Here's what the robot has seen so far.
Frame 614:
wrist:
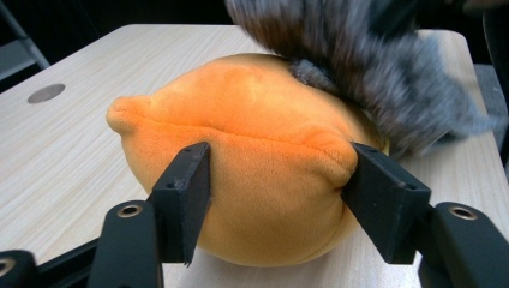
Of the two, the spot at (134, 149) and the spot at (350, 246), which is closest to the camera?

The spot at (134, 149)

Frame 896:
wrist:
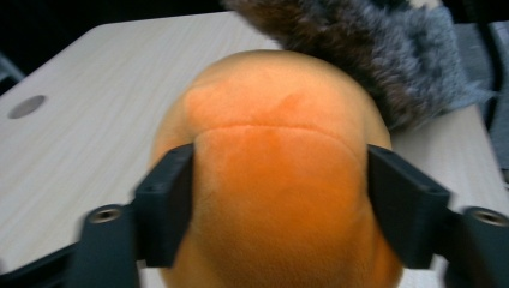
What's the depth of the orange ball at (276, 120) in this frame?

8.2 centimetres

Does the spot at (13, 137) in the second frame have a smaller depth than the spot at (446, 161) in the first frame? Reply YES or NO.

NO

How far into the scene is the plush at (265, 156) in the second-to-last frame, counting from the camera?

8.6 centimetres

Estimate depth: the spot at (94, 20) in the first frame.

126.0 centimetres

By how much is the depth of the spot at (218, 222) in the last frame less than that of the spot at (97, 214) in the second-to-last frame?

12.5 centimetres

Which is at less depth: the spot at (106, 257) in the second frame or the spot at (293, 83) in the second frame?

The spot at (106, 257) in the second frame

